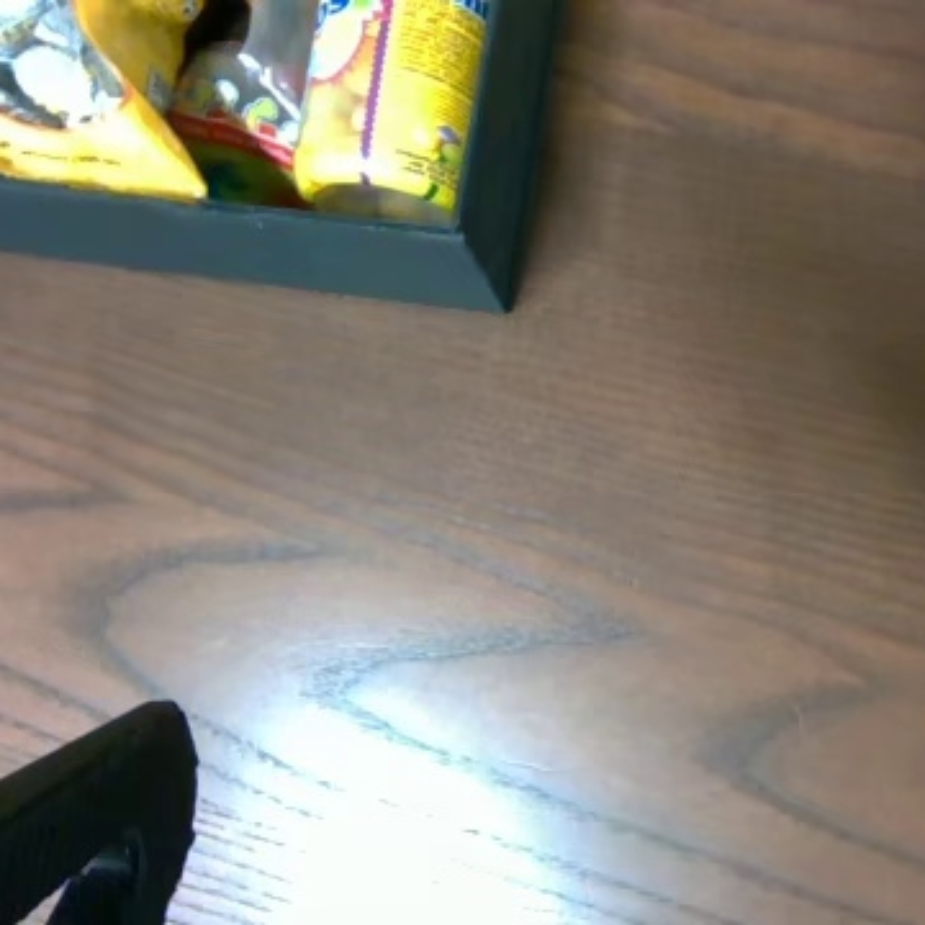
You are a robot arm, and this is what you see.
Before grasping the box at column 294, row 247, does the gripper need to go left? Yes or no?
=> yes
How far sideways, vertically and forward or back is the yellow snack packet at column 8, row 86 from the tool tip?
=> 16.9 cm left, 7.0 cm up, 19.1 cm forward
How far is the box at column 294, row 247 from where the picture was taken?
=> 25.8 cm
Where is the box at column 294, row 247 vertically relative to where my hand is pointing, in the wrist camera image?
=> 2.3 cm up
